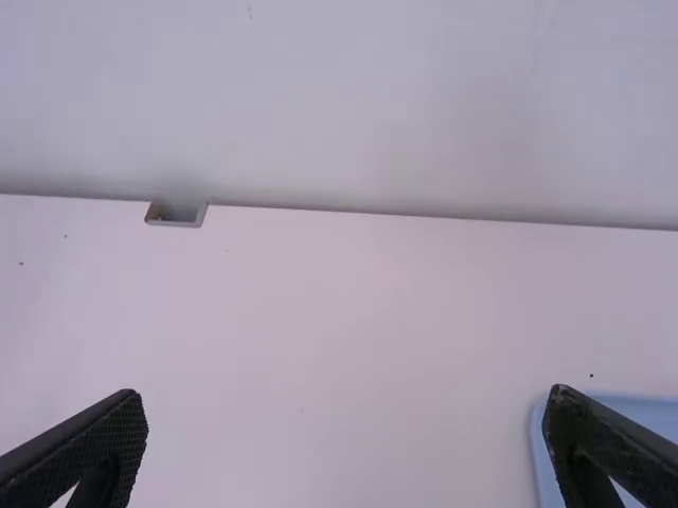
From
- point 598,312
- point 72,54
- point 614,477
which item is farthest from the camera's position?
point 598,312

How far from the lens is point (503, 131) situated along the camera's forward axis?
0.37 meters

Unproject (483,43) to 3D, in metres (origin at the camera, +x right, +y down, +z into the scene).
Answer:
(0.107, -0.160, 0.307)

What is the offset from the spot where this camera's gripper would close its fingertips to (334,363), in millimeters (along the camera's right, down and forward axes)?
(-6, 57, 269)

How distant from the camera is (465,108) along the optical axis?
35.5cm

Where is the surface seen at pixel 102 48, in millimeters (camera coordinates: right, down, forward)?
(-197, -174, 340)

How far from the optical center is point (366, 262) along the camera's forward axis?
419mm

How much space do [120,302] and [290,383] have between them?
187mm

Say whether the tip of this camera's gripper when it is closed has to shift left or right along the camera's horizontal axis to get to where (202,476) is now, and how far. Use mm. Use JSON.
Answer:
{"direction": "left", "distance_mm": 107}

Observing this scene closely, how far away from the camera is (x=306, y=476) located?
1.040 ft

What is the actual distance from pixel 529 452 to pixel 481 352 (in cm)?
8.5

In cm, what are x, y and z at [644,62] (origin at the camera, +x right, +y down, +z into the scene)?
(22.7, -14.6, 30.7)

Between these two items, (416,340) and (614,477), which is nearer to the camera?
(614,477)

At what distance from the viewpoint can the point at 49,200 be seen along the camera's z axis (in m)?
0.47

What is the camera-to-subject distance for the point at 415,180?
43.3 cm

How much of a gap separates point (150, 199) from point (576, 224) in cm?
49.6

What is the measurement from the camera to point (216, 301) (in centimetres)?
39.8

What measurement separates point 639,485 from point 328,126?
1.186ft

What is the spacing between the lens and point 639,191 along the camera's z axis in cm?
41.4

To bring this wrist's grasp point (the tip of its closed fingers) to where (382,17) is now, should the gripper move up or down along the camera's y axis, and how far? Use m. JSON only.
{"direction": "up", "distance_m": 0.209}

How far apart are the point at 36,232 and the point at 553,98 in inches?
20.68

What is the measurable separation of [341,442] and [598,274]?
297 mm

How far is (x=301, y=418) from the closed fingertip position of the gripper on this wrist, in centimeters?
26.5

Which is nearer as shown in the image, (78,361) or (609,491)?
(609,491)

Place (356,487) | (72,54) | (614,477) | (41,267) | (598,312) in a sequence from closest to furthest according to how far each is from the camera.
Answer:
1. (614,477)
2. (356,487)
3. (72,54)
4. (598,312)
5. (41,267)

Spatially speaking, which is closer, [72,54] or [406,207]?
[72,54]

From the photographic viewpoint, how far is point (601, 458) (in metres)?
0.07
